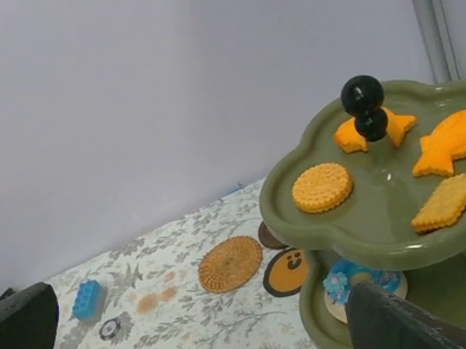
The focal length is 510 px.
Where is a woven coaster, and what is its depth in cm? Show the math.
Location: (231, 261)
Endpoints: (203, 287), (257, 242)
Size in the image = sqrt((257 - 203)^2 + (287 - 242)^2) = 70 px
Actual size: about 10.8 cm
Distance from the camera = focal length * actual size / size in the image = 510 * 10.8 / 70 = 78.7 cm
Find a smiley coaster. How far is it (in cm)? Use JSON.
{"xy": [288, 267], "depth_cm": 71.7}
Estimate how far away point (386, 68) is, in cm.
78.8
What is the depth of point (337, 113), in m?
0.458
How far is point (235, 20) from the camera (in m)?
0.725
